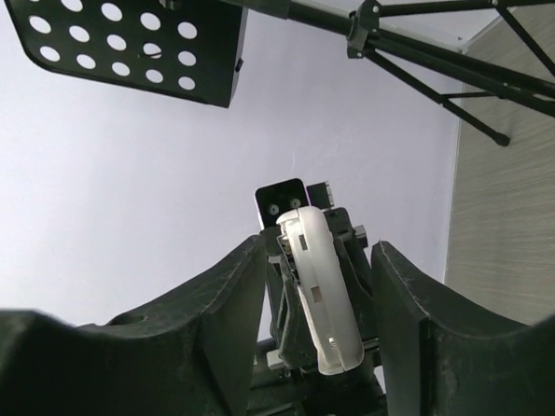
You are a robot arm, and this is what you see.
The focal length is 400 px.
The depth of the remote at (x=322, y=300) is 123 mm.
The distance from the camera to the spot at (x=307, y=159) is 762 mm.
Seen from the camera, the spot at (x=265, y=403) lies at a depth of 315 mm.
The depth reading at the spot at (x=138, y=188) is 714 mm.
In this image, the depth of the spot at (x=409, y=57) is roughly 414 mm.
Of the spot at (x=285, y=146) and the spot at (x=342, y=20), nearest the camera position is the spot at (x=342, y=20).
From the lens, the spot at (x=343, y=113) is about 783 mm away.
